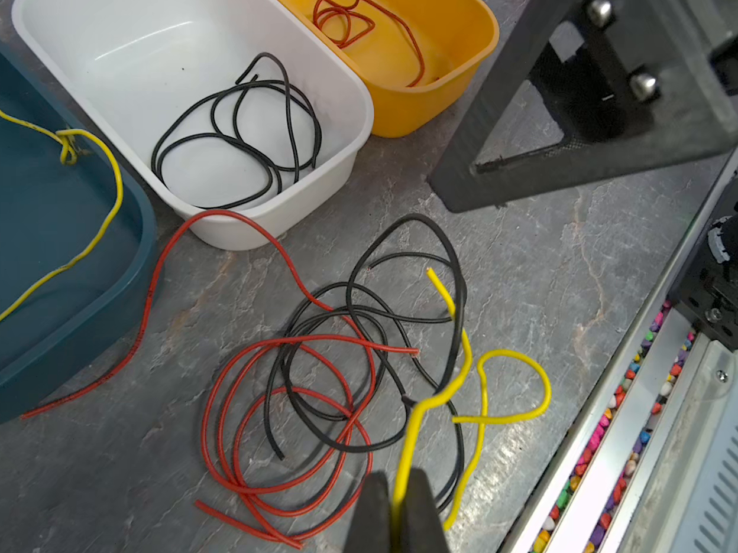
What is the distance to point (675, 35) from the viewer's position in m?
0.091

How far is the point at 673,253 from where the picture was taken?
374 mm

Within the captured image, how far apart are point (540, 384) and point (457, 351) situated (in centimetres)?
6.9

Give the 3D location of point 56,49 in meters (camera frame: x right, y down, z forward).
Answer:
(-0.234, -0.160, 0.309)

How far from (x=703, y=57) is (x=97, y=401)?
0.319 m

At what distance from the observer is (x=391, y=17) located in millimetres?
433

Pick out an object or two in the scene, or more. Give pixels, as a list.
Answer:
- yellow cable (432, 403)

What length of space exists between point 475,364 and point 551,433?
0.070 metres

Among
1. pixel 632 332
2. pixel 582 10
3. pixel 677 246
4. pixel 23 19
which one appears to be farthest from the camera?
pixel 677 246

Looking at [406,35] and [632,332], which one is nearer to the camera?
[632,332]

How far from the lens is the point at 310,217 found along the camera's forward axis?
1.068ft

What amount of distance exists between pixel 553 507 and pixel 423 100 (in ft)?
0.982

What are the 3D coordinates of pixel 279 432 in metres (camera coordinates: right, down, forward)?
(-0.057, 0.094, 0.262)

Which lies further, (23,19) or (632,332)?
(632,332)

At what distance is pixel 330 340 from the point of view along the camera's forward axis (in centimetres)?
29.0

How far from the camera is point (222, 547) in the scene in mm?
235

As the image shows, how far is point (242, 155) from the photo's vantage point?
1.095 ft

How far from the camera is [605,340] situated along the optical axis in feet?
1.063
